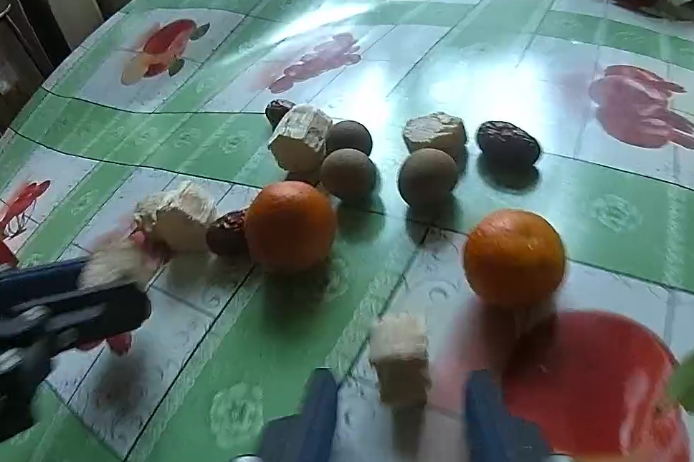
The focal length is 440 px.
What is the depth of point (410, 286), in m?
0.158
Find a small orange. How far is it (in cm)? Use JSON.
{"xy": [515, 256], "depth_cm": 12.8}
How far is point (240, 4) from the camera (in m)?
0.357
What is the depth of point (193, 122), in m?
0.270
